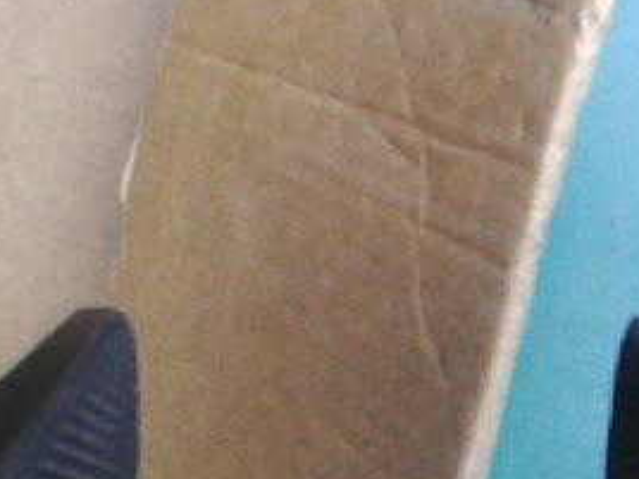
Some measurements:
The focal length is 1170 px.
- Distance (point <571, 332>, point <10, 403>) (millimetres): 180
- more distant: point <149, 344> or point <10, 403>: point <149, 344>
- depth to point <15, 461> (millimetres): 91
